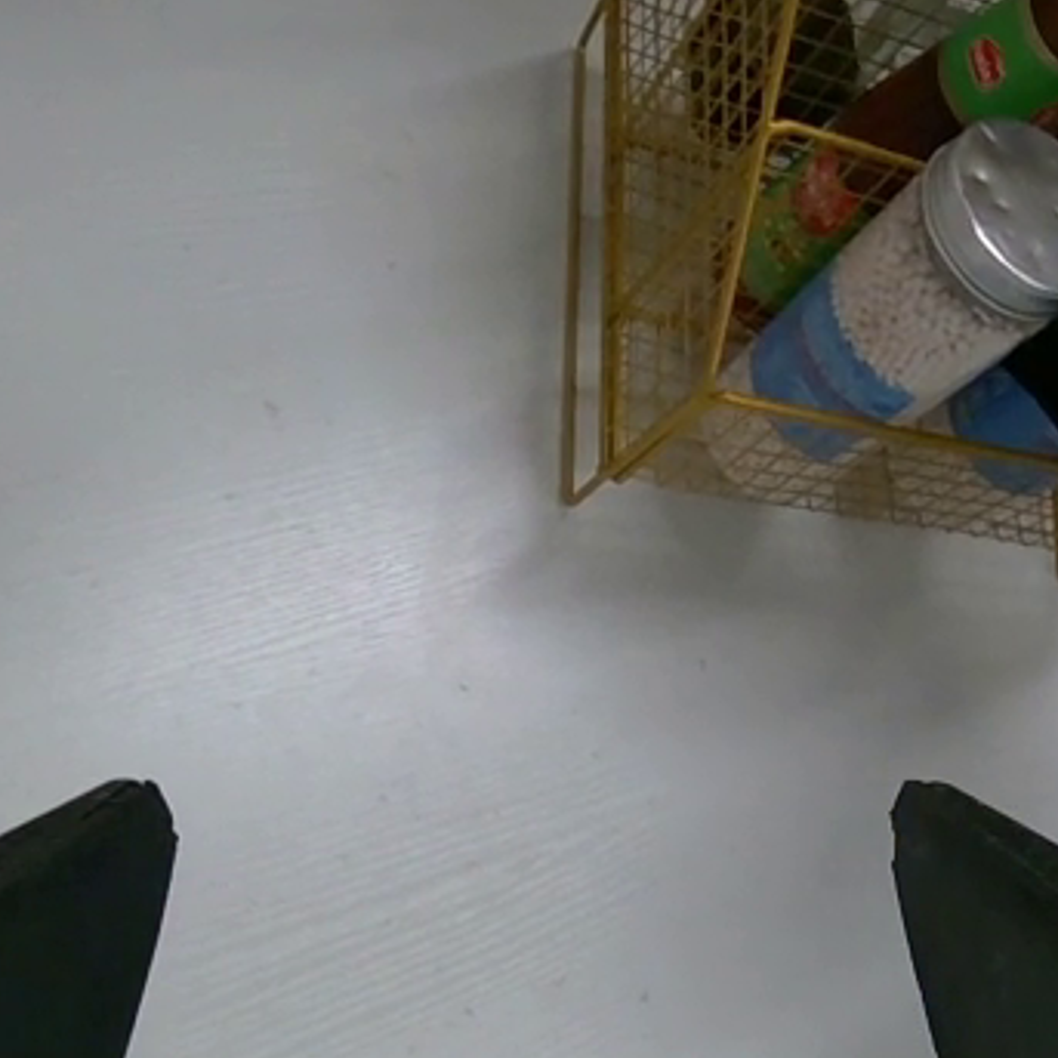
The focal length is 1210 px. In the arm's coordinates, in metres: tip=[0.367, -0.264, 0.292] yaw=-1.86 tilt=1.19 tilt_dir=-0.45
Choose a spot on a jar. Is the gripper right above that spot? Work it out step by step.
Jar: pixel (994, 239)
Going straight down, the gripper lands at: (250, 930)
Gap right in the image ≈ 0.159 m
Gap up in the image ≈ 0.173 m
Image right, in the arm's axes = (cos(yaw), sin(yaw)) = (cos(-1.86), sin(-1.86)) = (-0.285, -0.958)
Image up, in the arm's axes = (-sin(yaw), cos(yaw)) = (0.958, -0.285)
Move = gap right · image right + gap up · image up = 0.159 · (-0.285, -0.958) + 0.173 · (0.958, -0.285) = (0.120, -0.202) m
New position = tip + move = (0.367, -0.264) + (0.120, -0.202) = (0.487, -0.466) m
Distance to move = √(0.120² + (-0.202)²) = 0.235 m
Lined up (within 0.02 m)? 0.235 ≥ 0.02, so no
